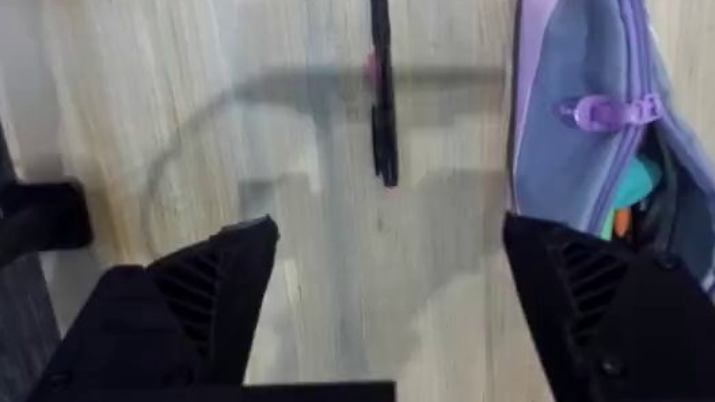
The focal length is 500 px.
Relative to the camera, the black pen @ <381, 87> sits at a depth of 0.325 m.
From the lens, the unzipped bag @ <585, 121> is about 0.258 m away.
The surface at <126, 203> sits 0.349 m from the camera.
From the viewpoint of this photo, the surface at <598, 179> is 0.251 m away.
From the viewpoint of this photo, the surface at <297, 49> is 0.323 m away.
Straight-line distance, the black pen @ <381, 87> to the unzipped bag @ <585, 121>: 0.129 m.
